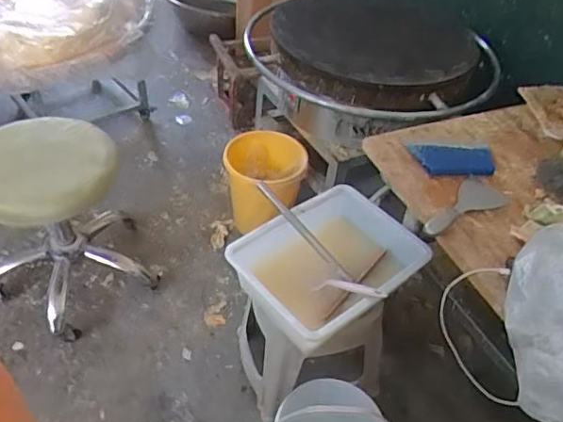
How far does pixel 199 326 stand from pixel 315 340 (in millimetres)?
546

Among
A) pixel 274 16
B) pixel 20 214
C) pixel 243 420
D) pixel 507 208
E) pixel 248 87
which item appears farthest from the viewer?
pixel 248 87

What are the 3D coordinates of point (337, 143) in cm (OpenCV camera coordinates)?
(14.2, -17.2, 135.9)

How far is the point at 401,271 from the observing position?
3.416 feet

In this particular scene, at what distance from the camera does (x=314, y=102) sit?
1253 mm

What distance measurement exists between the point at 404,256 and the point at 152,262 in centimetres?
81.8

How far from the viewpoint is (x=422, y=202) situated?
101.3 centimetres

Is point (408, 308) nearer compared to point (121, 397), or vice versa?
point (121, 397)

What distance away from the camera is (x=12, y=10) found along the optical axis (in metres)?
1.768

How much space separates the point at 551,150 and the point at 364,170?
1.609 feet

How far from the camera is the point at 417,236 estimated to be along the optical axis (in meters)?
1.113

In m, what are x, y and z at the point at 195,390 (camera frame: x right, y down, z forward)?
(-0.209, 0.438, 1.299)

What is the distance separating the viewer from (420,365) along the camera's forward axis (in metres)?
1.307

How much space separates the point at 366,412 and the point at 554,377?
44.0cm

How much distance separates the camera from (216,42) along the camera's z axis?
2.180 meters

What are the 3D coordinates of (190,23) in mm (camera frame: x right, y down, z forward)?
(-414, -853, 2419)

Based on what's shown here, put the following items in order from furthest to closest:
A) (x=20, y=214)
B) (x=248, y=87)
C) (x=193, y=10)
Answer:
1. (x=193, y=10)
2. (x=248, y=87)
3. (x=20, y=214)

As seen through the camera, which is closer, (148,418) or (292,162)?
(148,418)

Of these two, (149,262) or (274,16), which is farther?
(149,262)

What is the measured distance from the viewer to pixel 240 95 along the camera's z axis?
6.440 feet

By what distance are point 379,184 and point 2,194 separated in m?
0.938

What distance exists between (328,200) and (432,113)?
0.988ft

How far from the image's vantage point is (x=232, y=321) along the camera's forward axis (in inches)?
56.50
